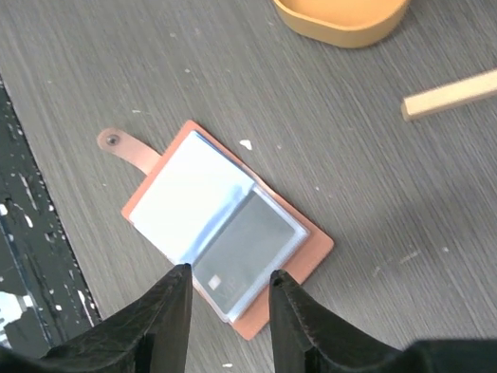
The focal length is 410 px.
The gripper tips — how far from the oval tan tray near (x=349, y=21)?
25.2 cm
